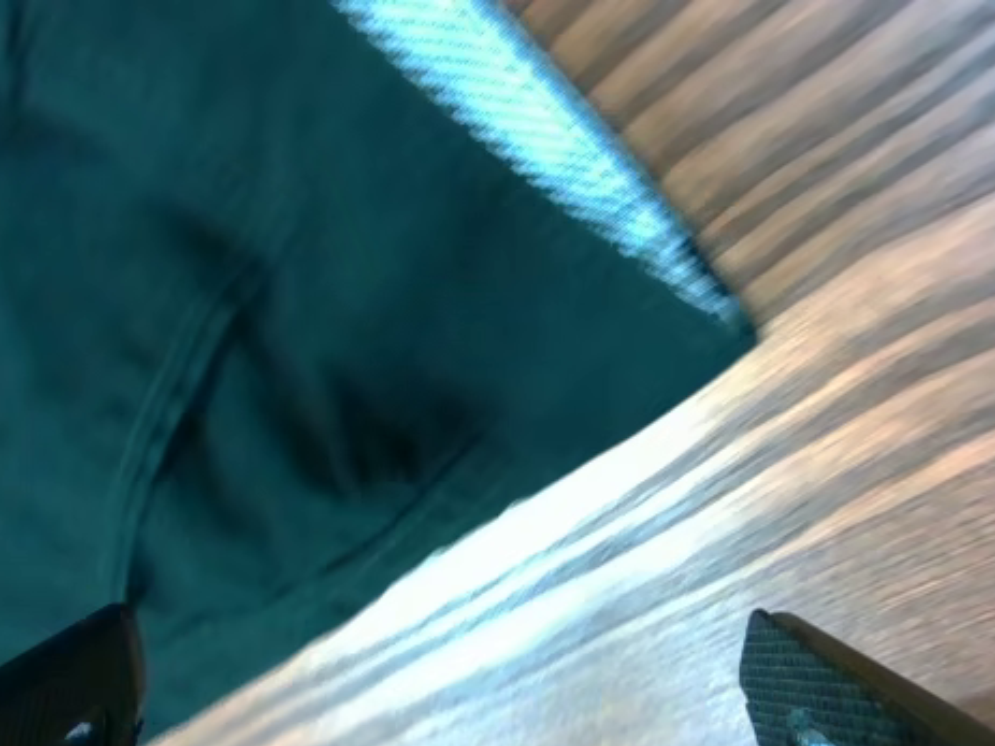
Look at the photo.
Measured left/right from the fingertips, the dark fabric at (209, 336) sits 4.6 cm left.
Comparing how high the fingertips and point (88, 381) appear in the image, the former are lower.
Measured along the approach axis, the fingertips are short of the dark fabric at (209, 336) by 4.8 cm.
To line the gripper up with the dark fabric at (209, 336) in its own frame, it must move 2.6 cm up.
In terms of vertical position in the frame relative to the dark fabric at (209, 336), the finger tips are further down.
